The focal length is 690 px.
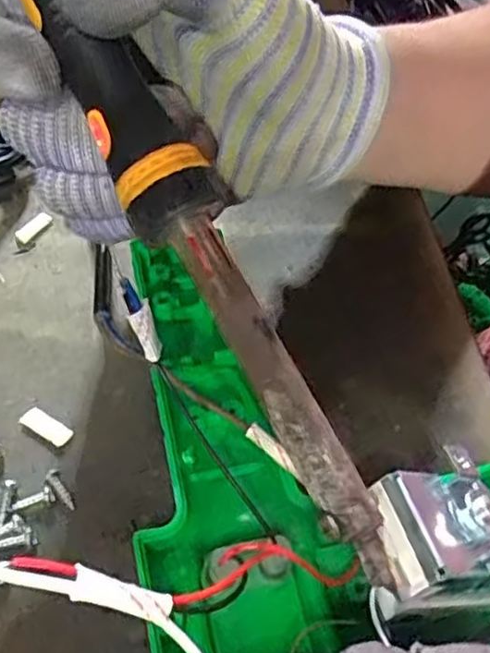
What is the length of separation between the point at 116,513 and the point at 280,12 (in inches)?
6.19

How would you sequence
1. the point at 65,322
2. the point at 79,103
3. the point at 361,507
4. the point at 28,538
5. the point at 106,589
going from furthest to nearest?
the point at 65,322 → the point at 28,538 → the point at 79,103 → the point at 361,507 → the point at 106,589

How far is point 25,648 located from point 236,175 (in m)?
0.158

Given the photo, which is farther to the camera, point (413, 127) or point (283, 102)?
point (413, 127)

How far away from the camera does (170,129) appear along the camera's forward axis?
0.655 ft

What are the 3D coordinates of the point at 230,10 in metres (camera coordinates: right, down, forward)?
(-0.004, -0.085, 0.183)

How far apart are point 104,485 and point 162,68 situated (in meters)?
0.133

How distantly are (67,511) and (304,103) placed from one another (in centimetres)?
14.7

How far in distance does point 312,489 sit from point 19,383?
129mm

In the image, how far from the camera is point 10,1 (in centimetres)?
18.8

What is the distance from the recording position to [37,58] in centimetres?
17.2

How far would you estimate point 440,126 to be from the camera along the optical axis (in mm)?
280

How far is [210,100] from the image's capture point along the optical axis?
8.28 inches

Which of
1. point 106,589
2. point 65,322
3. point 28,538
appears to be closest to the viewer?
point 106,589

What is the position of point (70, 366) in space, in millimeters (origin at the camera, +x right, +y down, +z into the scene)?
(-64, 15, 251)

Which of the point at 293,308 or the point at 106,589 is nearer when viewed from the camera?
the point at 106,589

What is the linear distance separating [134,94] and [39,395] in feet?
0.371

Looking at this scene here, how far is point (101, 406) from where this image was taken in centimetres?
24.1

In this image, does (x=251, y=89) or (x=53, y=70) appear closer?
(x=53, y=70)

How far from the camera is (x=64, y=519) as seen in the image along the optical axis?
0.706ft

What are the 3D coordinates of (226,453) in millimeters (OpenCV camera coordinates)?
(-6, 39, 214)

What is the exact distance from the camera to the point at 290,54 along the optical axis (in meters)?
0.196

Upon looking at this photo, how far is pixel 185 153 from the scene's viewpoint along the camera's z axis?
170 millimetres
